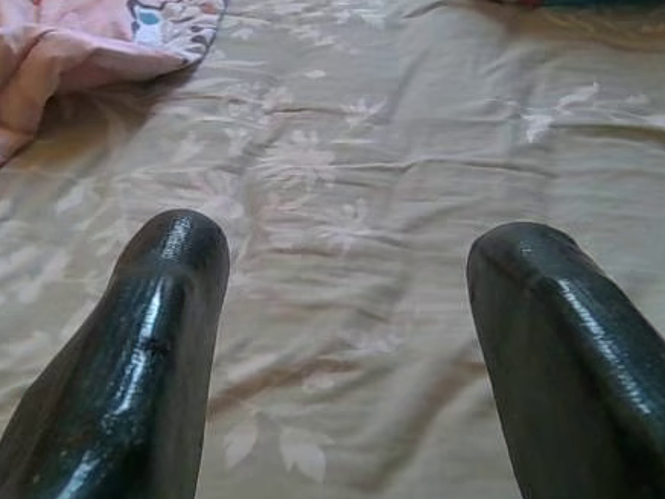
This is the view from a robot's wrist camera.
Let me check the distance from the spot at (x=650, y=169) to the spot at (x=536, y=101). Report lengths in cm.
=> 14.6 centimetres.
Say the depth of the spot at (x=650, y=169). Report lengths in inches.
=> 24.5 inches.
